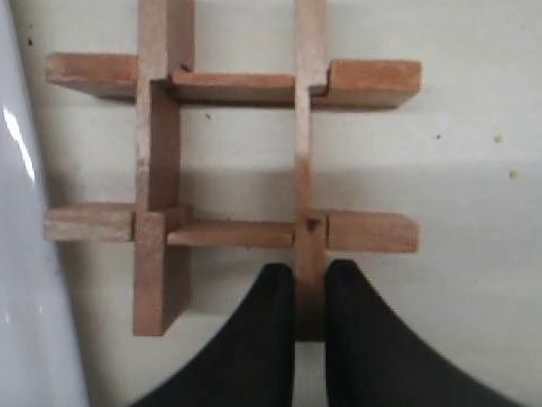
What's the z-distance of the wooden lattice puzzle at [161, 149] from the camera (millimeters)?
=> Approximately 122 mm
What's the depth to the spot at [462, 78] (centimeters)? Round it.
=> Approximately 13 cm
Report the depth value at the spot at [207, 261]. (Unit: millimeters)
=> Approximately 138 mm
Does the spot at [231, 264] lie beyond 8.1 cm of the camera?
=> Yep
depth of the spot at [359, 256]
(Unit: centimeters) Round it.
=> Approximately 14 cm
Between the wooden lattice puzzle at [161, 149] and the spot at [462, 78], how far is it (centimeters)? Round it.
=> Approximately 7 cm
